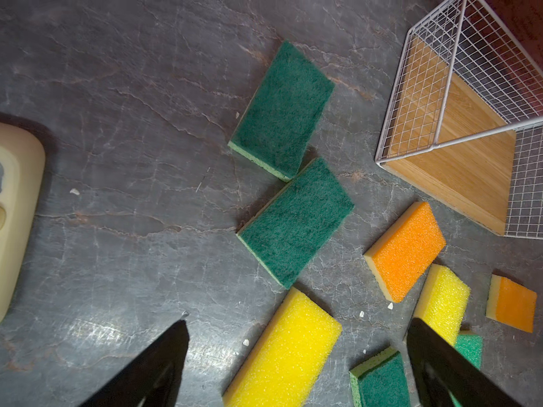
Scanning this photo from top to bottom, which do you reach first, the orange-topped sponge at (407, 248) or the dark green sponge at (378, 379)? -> The orange-topped sponge
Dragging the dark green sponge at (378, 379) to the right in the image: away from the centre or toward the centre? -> Away from the centre
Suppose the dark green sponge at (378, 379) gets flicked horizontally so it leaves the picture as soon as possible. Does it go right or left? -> Right
